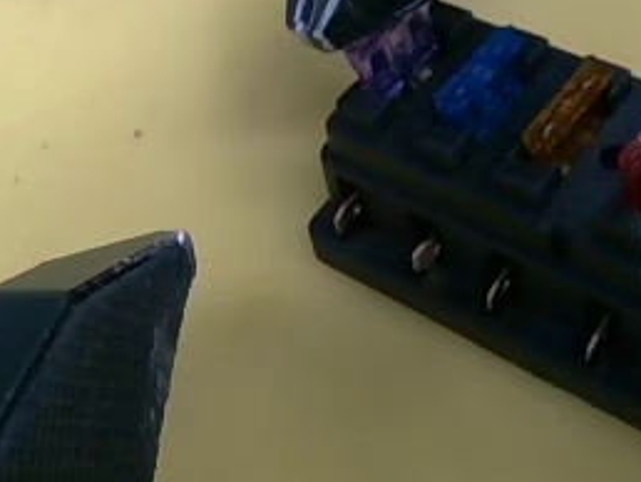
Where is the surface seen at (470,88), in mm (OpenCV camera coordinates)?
(24, -25, 155)

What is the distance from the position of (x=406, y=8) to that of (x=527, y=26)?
0.051m

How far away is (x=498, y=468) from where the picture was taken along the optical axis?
14.9 centimetres

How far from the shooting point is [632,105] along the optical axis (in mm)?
153

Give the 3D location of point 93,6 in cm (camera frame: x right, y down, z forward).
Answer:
(-4.8, -5.1, 21.4)

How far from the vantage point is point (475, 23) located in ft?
0.552

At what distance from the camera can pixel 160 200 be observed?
184mm

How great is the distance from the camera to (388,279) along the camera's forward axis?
0.166 metres

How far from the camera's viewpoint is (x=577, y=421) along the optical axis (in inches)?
6.01

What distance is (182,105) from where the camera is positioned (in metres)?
0.196

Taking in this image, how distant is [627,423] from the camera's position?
151 millimetres

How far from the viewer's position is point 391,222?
0.167m

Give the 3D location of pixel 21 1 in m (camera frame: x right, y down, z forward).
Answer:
(-0.064, -0.052, 0.218)
